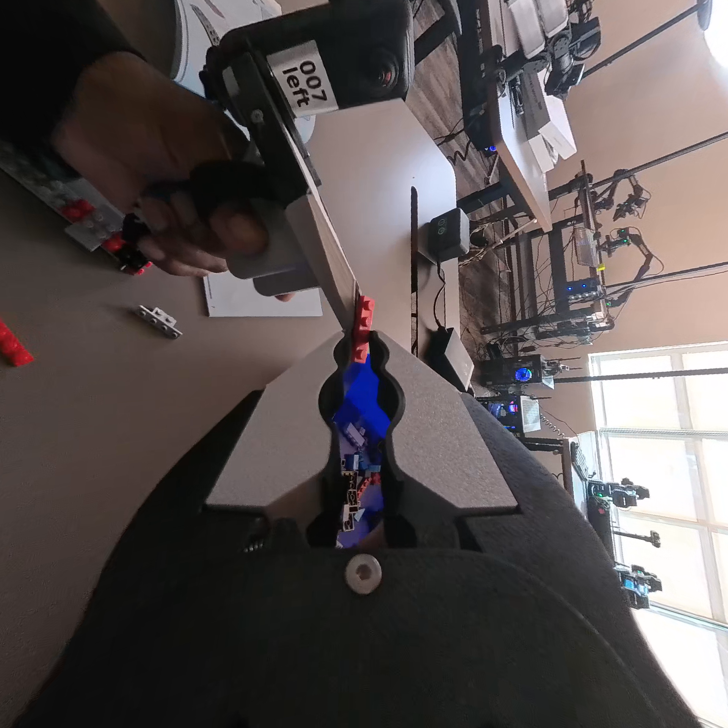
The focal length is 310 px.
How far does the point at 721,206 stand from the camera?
264.2 centimetres

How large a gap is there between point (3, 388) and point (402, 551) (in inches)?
9.39

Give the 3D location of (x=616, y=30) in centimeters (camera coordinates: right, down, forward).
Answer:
(262.9, -347.1, 318.3)

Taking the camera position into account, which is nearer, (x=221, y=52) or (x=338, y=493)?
(x=221, y=52)

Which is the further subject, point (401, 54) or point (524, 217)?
point (524, 217)

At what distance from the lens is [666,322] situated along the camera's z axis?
289.7 centimetres

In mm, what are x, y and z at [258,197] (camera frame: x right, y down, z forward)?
(-52, -82, 150)

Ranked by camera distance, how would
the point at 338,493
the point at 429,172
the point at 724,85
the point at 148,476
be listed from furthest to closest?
1. the point at 724,85
2. the point at 429,172
3. the point at 338,493
4. the point at 148,476

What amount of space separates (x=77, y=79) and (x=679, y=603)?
14.680ft

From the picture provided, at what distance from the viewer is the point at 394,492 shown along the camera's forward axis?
0.07m

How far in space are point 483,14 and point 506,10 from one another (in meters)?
0.38

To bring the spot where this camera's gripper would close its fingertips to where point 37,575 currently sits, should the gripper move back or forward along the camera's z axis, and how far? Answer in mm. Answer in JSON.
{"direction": "forward", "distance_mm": 19}

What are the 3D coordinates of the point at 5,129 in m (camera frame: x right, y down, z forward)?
(-0.196, -0.128, 0.167)

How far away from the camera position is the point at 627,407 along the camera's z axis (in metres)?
3.06

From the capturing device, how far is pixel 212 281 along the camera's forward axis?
261 mm

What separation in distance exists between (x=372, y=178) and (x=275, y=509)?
0.49 m

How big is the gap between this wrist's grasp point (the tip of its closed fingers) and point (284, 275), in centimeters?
6.6

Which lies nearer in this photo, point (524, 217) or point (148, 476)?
point (148, 476)

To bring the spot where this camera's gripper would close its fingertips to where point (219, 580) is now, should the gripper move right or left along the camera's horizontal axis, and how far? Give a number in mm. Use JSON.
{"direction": "left", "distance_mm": 22}

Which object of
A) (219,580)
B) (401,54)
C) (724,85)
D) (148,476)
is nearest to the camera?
(219,580)

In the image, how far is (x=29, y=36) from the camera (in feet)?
0.46

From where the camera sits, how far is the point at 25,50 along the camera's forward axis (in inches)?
5.63

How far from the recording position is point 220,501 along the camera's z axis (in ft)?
0.21

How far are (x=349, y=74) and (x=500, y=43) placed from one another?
1.39 meters

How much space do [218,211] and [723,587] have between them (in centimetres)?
433.0

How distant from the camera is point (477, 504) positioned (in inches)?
2.59

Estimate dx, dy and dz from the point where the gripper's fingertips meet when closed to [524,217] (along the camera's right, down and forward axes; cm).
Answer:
(176.8, -159.8, 320.0)
